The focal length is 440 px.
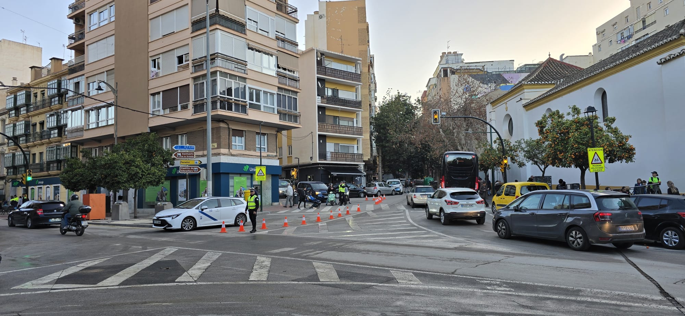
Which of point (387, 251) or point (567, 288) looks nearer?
point (567, 288)

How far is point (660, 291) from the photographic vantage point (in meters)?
6.70

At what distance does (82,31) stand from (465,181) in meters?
37.5

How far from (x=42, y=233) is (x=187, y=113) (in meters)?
14.3

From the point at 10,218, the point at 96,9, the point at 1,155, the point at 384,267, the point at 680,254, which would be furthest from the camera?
the point at 1,155

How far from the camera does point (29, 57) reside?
192 ft

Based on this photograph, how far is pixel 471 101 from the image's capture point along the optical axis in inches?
1937

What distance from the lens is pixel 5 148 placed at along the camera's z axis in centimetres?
5356

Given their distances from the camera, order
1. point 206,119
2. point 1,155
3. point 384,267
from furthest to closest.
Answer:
point 1,155
point 206,119
point 384,267

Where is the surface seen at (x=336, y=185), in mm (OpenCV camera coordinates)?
(-579, 2862, 44750)

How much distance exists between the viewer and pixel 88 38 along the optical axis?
1535 inches

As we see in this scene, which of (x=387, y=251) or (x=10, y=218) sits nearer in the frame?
(x=387, y=251)

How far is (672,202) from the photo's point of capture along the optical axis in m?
11.5

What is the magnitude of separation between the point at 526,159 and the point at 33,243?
99.0 ft

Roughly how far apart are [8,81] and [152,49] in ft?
118

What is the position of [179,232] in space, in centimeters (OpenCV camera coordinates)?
(-639, 293, 1709)

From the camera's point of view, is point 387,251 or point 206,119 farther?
point 206,119

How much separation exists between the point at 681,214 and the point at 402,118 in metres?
53.9

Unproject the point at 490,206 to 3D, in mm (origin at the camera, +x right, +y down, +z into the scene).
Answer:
(9884, 3241, 29188)

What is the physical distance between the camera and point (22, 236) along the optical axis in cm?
1736

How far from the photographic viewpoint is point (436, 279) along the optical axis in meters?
7.61

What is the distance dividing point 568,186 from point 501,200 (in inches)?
466

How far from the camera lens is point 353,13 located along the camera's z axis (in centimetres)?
6012
